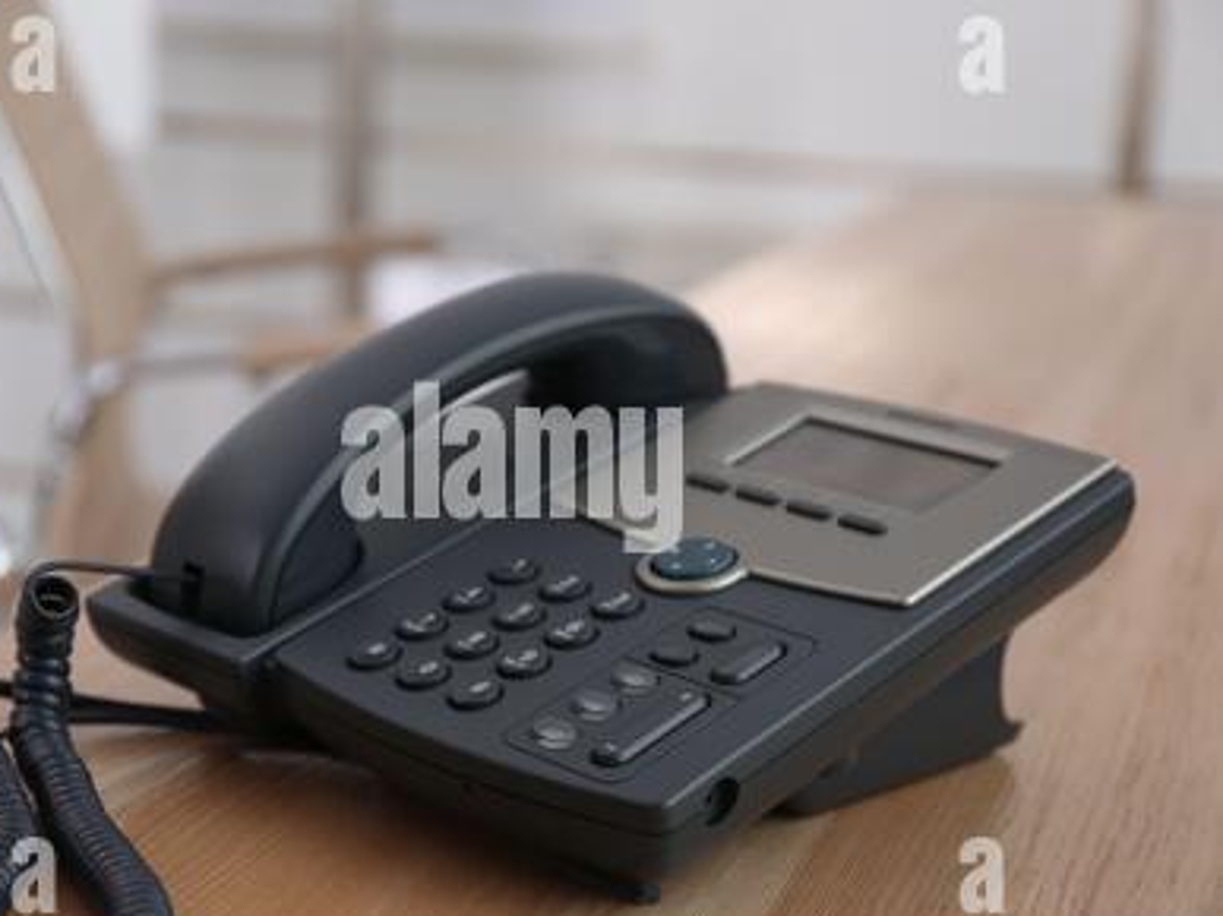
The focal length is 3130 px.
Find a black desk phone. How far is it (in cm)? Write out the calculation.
Position in the image: (611, 636)
Edge pixels: (90, 608), (1113, 541)
Size in pixels = √((1113 - 90)² + (608 - 541)²) = 1025 px
True size ≈ 23.5 cm
Distance from the camera = focal length · true size / size in pixels = 3130 · 23.5 / 1025 = 71.8 cm
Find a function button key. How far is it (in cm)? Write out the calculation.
Position in the image: (649, 731)
Edge pixels: (595, 762), (706, 696)
Size in pixels = √((706 - 595)² + (762 - 696)²) = 129 px
True size ≈ 2.7 cm
Distance from the camera = focal length · true size / size in pixels = 3130 · 2.7 / 129 = 65.5 cm
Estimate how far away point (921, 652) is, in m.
0.696
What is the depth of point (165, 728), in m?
0.754
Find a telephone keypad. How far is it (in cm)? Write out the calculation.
Position in the image: (576, 664)
Edge pixels: (355, 649), (804, 655)
Size in pixels = √((804 - 355)² + (655 - 649)²) = 449 px
True size ≈ 9.8 cm
Distance from the camera = focal length · true size / size in pixels = 3130 · 9.8 / 449 = 68.3 cm
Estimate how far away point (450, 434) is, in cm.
78.6
